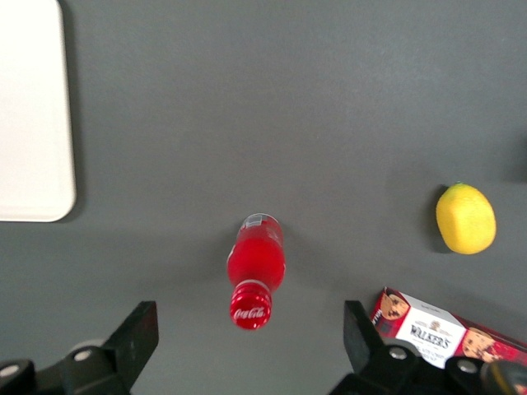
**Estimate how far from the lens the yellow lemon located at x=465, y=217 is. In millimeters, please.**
344 mm

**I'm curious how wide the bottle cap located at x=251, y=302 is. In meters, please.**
0.028 m

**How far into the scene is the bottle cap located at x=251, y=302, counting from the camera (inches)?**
8.5 in

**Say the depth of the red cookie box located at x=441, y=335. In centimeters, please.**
37.4 cm

